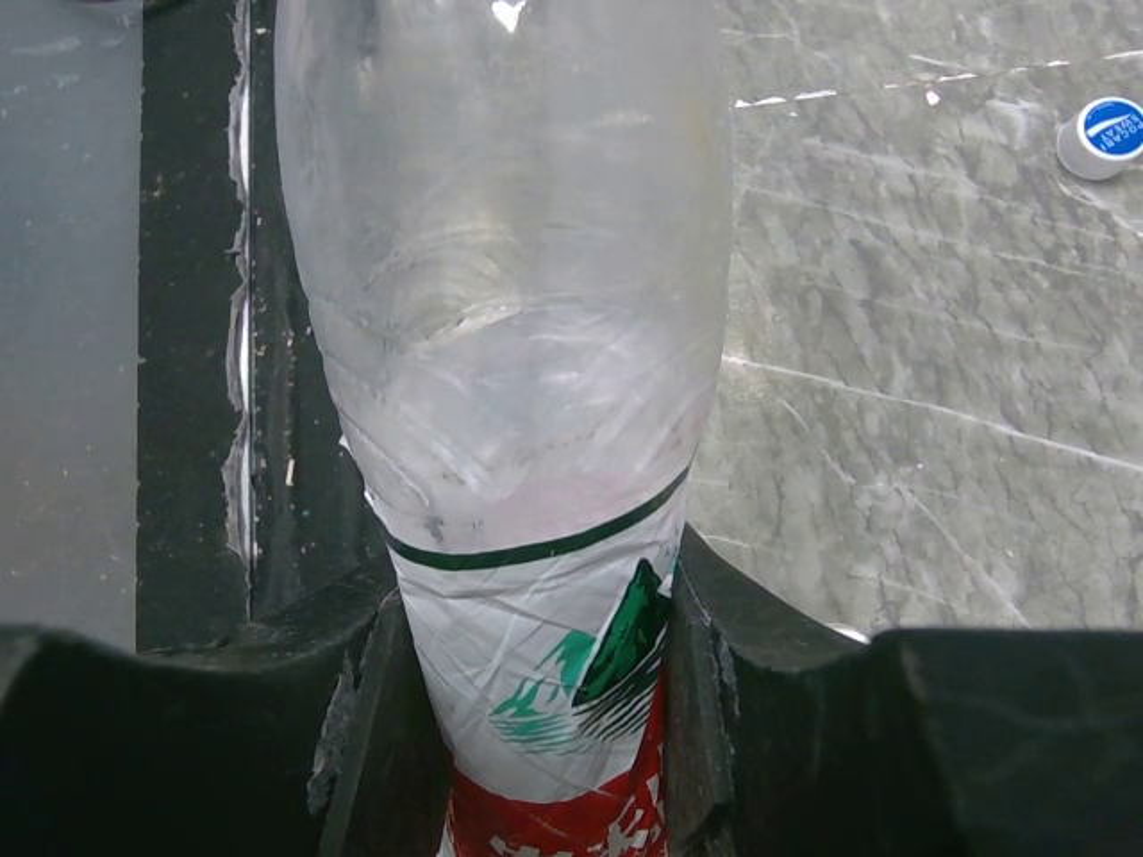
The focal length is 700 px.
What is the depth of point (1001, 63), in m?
0.311
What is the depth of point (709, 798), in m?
0.065
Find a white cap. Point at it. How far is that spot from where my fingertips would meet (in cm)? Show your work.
Where the fingertips would meet: at (559, 512), depth ≈ 14.9 cm
White cap: at (1101, 141), depth ≈ 28.7 cm
Forward = object depth - fingertip depth = 28.7 - 14.9 = 13.8 cm
Right of the fingertips ≈ 21.9 cm
Down from the fingertips ≈ -13.5 cm
Distance = √(forward² + right² + down²) = √(13.8² + 21.9² + (-13.5)²) = 29.2 cm
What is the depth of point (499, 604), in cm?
8.1
